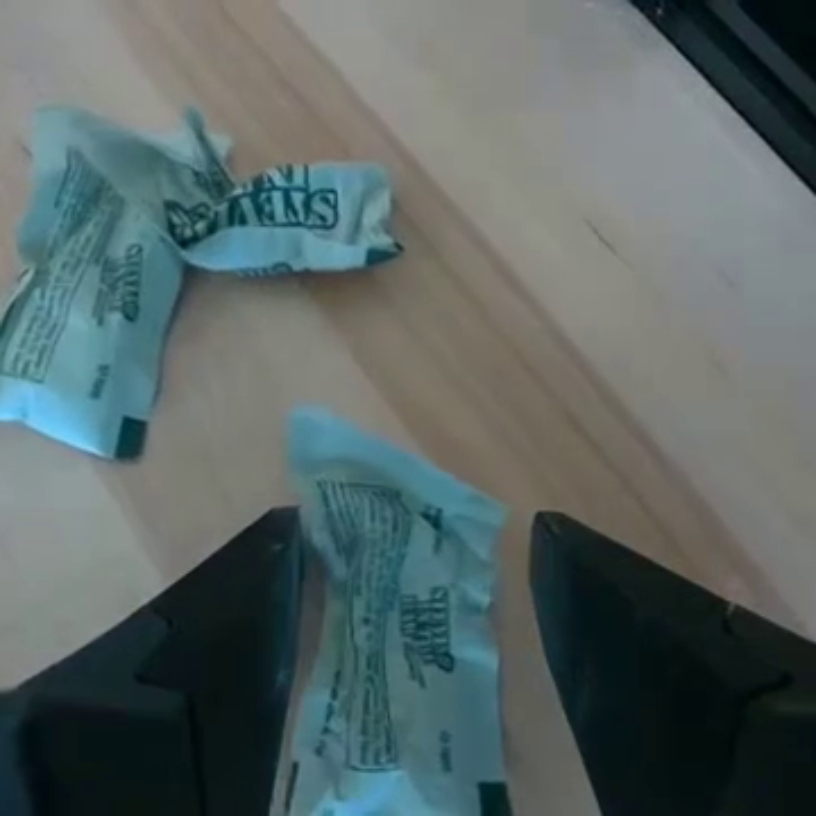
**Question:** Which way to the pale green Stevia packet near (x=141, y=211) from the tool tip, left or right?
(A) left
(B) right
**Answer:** A

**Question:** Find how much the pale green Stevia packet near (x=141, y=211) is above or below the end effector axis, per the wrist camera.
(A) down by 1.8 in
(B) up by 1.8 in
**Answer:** B

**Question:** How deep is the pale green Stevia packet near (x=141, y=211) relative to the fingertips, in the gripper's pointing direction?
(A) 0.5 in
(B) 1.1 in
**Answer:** B

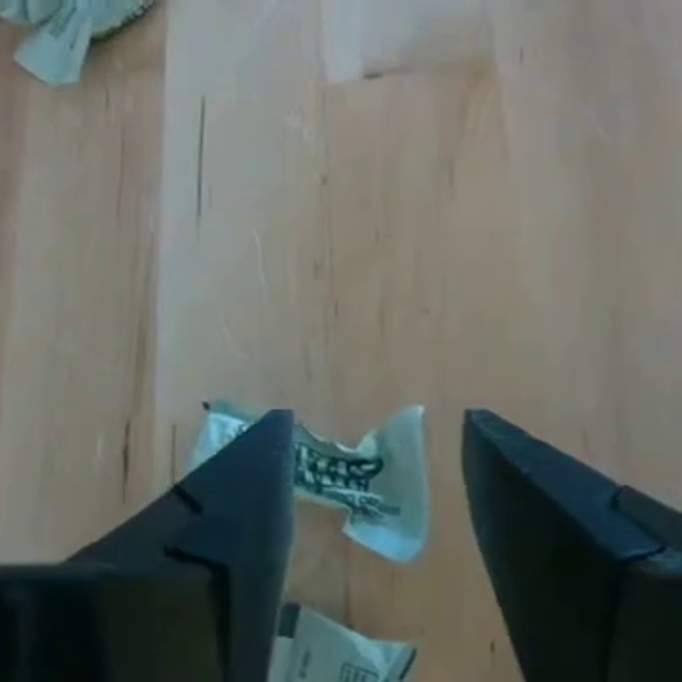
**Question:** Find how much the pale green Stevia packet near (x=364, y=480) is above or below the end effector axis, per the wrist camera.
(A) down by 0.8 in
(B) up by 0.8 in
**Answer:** A

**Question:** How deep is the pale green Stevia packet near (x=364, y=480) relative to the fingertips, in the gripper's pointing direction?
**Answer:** 0.7 in

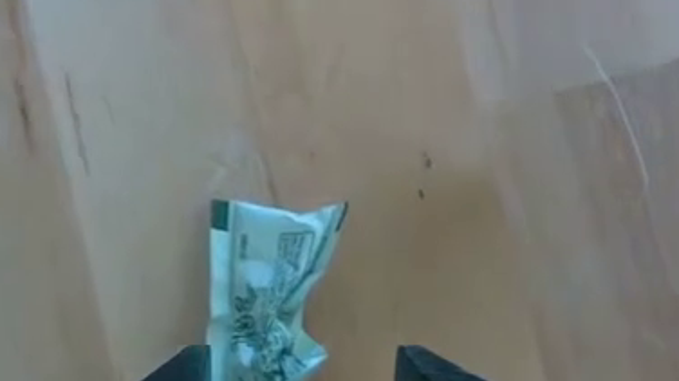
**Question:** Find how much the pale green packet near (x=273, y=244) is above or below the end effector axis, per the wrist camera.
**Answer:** up by 0.7 in

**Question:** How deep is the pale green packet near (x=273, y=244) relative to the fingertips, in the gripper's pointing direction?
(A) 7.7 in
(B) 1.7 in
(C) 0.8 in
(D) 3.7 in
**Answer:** C

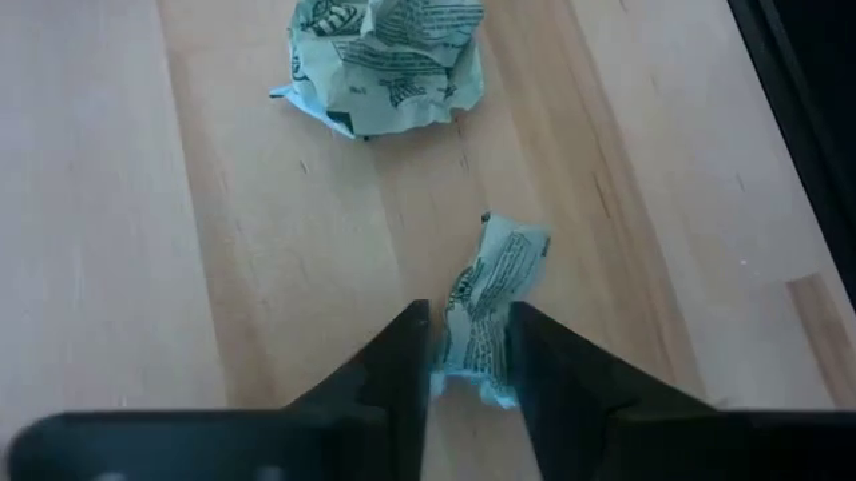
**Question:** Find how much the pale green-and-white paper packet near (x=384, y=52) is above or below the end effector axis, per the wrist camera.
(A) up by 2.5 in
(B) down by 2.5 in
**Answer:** A

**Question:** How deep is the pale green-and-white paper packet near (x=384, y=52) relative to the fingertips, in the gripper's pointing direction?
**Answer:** 0.7 in

